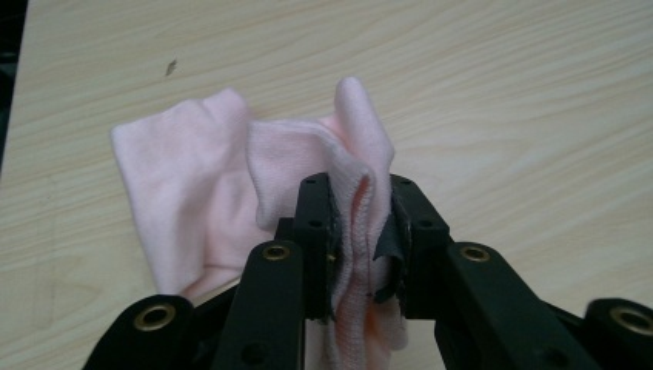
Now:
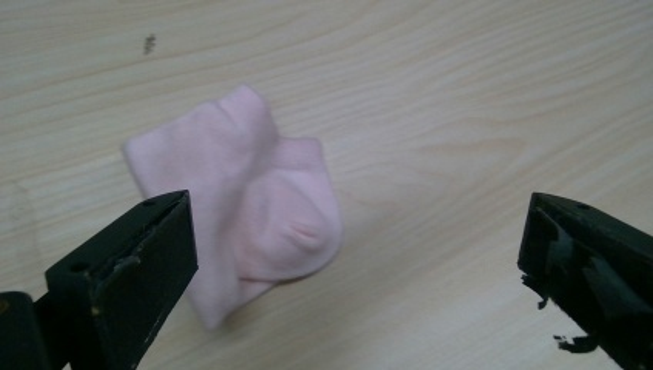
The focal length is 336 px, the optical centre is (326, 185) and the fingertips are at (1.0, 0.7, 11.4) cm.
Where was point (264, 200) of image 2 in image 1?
[238, 190]
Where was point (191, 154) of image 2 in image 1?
[170, 142]
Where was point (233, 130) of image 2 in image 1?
[211, 124]
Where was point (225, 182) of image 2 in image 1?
[199, 169]
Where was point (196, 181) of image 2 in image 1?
[170, 164]
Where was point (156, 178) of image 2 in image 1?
[132, 158]
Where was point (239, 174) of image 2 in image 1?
[213, 164]
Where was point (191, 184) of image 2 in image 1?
[165, 166]
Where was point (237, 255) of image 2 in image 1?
[206, 239]
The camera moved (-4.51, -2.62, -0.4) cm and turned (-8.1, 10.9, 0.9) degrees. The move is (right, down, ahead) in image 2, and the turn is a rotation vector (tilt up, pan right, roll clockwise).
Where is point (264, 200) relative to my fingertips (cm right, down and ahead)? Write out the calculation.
Match in image 1: (238, 190)
Lens distortion: small
With the camera's turn undone = (238, 190) rotated by (8.1, -10.9, -0.9) degrees = (164, 143)
Shift in x = 164 - 264 = -100 px
Pixels from centre = 164 - 326 = -162 px
Depth = (focal length * move right - pixels from centre * move ahead) / shift = (336 * (-4.51) - (-162) * (-0.4)) / (-100) = (-1515.36 - 64.8) / (-100) = -1580.16 / (-100) = 15.8 cm
Right of the camera = (x - centre x) * depth / focal length = (264 - 326) * 15.8 / 336 = -2.9 cm
Down from the camera = (y - centre y) * depth / focal length = (200 - 185) * 15.8 / 336 = 0.7 cm
From the fingertips = (right, down, depth) - fingertips = (-2.9, 0.7, 15.8) - (1.0, 0.7, 11.4) = (-3.9, 0.0, 4.4) cm
Would closing now pinch that exact spot? no
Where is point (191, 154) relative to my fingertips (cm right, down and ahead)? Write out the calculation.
Match in image 1: (170, 142)
Lens distortion: small
With the camera's turn undone = (170, 142) rotated by (8.1, -10.9, -0.9) degrees = (76, 87)
Shift in x = 76 - 191 = -115 px
Pixels from centre = 76 - 326 = -250 px
Depth = (focal length * move right - pixels from centre * move ahead) / shift = (336 * (-4.51) - (-250) * (-0.4)) / (-115) = (-1515.36 - 100) / (-115) = -1615.36 / (-115) = 14.0 cm
Right of the camera = (x - centre x) * depth / focal length = (191 - 326) * 14.0 / 336 = -5.6 cm
Down from the camera = (y - centre y) * depth / focal length = (154 - 185) * 14.0 / 336 = -1.3 cm
From the fingertips = (right, down, depth) - fingertips = (-5.6, -1.3, 14.0) - (1.0, 0.7, 11.4) = (-6.6, -2.0, 2.6) cm
Would closing now pinch that exact spot? no
